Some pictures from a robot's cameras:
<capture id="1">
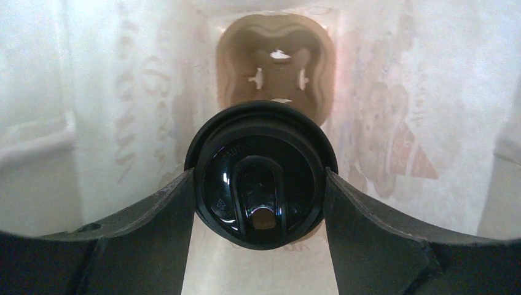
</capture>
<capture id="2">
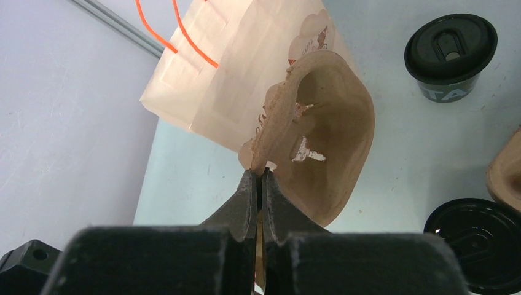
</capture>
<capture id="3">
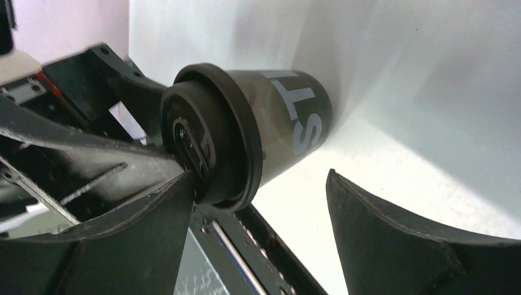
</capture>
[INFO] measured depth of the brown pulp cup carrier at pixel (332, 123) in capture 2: 196 mm
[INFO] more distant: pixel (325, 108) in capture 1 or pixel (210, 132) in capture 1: pixel (325, 108) in capture 1
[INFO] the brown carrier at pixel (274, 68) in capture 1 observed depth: 226 mm
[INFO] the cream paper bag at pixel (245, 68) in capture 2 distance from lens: 268 mm
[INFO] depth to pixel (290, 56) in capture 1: 225 mm
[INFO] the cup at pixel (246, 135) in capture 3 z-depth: 135 mm
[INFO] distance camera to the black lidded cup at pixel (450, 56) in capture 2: 296 mm
